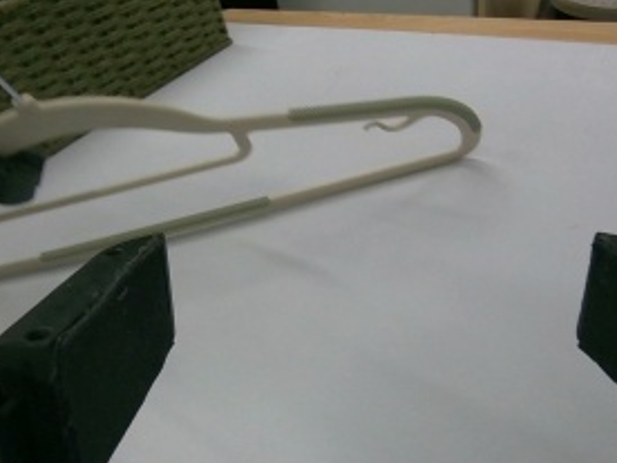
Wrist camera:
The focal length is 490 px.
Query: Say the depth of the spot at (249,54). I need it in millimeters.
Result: about 517 mm
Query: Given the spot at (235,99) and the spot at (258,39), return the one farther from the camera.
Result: the spot at (258,39)
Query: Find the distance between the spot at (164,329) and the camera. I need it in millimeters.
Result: about 93 mm
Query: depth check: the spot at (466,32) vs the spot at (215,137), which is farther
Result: the spot at (466,32)
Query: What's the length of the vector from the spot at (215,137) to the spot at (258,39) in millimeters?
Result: about 209 mm
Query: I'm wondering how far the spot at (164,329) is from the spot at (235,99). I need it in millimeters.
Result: about 377 mm
